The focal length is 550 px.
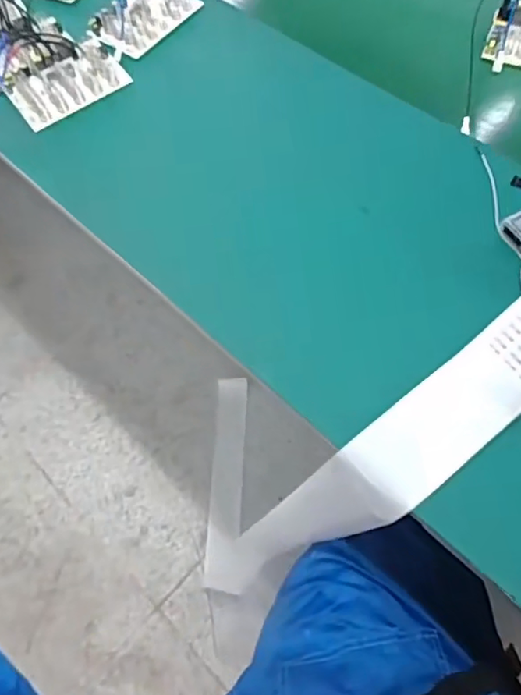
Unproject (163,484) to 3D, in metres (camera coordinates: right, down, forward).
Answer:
(-0.204, 0.288, 1.185)

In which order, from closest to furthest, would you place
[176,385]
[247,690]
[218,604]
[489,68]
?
1. [247,690]
2. [489,68]
3. [218,604]
4. [176,385]

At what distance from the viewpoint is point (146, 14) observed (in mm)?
672

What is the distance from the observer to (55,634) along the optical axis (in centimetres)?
107.4

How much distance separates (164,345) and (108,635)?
591mm

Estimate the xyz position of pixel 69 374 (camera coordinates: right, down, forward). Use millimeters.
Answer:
(-446, 60, 1304)

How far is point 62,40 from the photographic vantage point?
638 mm

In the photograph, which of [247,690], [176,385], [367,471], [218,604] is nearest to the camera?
[367,471]

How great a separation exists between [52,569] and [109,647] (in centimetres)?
19.1

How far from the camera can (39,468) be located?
47.59 inches

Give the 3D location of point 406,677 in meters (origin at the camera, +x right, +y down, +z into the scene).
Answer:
(0.132, 0.295, 0.504)

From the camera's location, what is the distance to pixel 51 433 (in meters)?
1.25

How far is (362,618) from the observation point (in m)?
0.52

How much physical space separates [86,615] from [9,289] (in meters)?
0.81

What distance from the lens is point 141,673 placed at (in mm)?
1038

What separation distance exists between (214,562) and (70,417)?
0.46 metres

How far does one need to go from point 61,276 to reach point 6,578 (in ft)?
2.23

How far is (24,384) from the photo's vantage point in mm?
1306

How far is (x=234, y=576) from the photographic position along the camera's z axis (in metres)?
1.09

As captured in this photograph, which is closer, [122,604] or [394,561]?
[394,561]

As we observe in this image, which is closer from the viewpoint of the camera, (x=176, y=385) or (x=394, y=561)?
(x=394, y=561)

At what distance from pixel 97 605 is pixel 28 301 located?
73.5 cm

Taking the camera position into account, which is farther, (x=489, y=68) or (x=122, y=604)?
(x=122, y=604)
